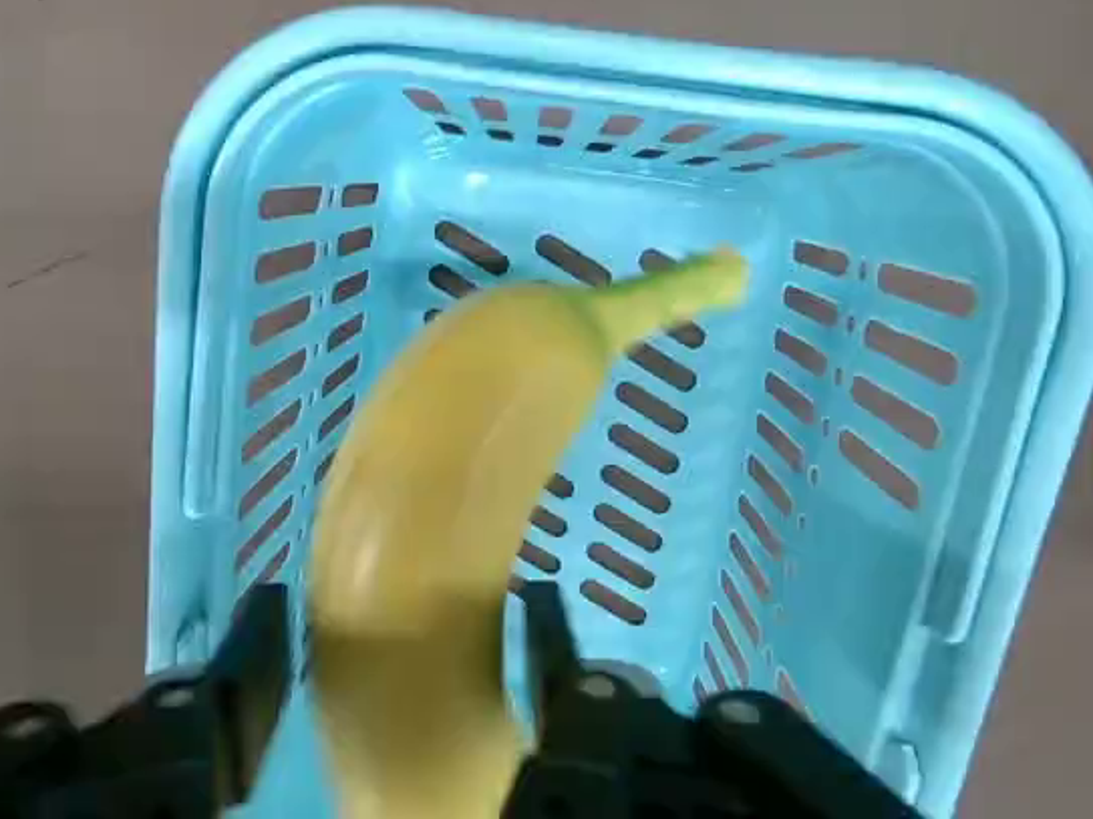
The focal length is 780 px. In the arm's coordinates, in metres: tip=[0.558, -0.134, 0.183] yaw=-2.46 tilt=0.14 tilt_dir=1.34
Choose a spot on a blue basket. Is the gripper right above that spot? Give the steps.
Blue basket: pixel (798, 506)
Where the gripper would land: (410, 612)
Gap right in the image ≈ 0.112 m
Gap up in the image ≈ -0.022 m (measured parallel to the ground, though from here the point appears above the landing spot)
Image right, in the arm's axes = (cos(yaw), sin(yaw)) = (cos(-2.46), sin(-2.46)) = (-0.777, -0.630)
Image up, in the arm's axes = (-sin(yaw), cos(yaw)) = (0.630, -0.777)
Move = gap right * image right + gap up * image up = 0.112 * (-0.777, -0.630) + (-0.022) * (0.630, -0.777) = (-0.101, -0.053) m
Target = tip + move = (0.558, -0.134) + (-0.101, -0.053) = (0.457, -0.187) m
Distance to move = sqrt((-0.101)^2 + (-0.053)^2) = 0.114 m
Lined up (within 0.02 m)? 0.114 >= 0.02, so no
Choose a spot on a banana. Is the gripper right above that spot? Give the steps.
Banana: pixel (465, 425)
Where the gripper would land: (410, 612)
Gap right in the image ≈ 0.011 m
Gap up in the image ≈ 0.041 m
Image right, in the arm's axes = (cos(yaw), sin(yaw)) = (cos(-2.46), sin(-2.46)) = (-0.777, -0.630)
Image up, in the arm's axes = (-sin(yaw), cos(yaw)) = (0.630, -0.777)
Move = gap right * image right + gap up * image up = 0.011 * (-0.777, -0.630) + 0.041 * (0.630, -0.777) = (0.017, -0.039) m
Target = tip + move = (0.558, -0.134) + (0.017, -0.039) = (0.575, -0.173) m
Distance to move = sqrt(0.017^2 + (-0.039)^2) = 0.043 m
Lined up (within 0.02 m)? 0.043 >= 0.02, so no
